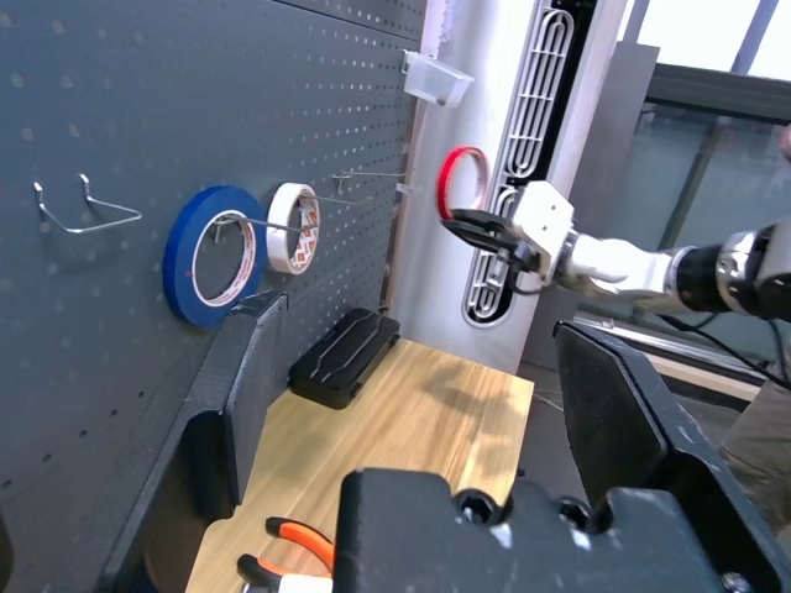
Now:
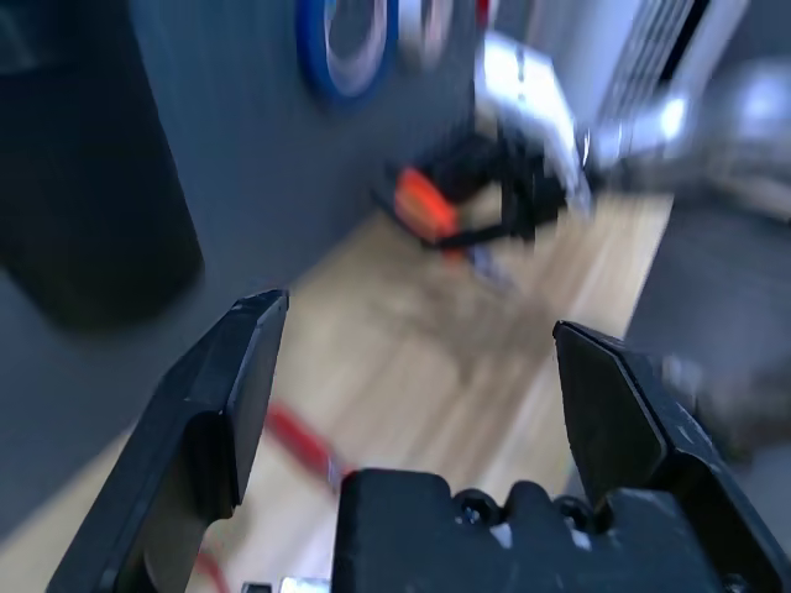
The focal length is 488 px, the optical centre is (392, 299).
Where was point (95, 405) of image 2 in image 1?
out of view
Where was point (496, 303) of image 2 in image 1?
hidden
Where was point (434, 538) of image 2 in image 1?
on the gripper
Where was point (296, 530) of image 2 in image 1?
out of view
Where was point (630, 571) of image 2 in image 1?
on the gripper
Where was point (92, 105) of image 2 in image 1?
out of view
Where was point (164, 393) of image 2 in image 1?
on the gripper
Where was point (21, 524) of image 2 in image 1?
out of view
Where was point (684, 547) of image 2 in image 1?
on the gripper
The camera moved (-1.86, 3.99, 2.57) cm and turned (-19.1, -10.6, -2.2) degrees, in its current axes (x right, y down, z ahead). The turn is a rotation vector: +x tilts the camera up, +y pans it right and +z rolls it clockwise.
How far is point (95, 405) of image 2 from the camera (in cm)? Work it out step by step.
Match in image 1: out of view, so can't triangulate
Depth ≈ 30.2 cm
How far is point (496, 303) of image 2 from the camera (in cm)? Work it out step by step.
Match in image 1: hidden, so can't triangulate
Depth ≈ 47.4 cm
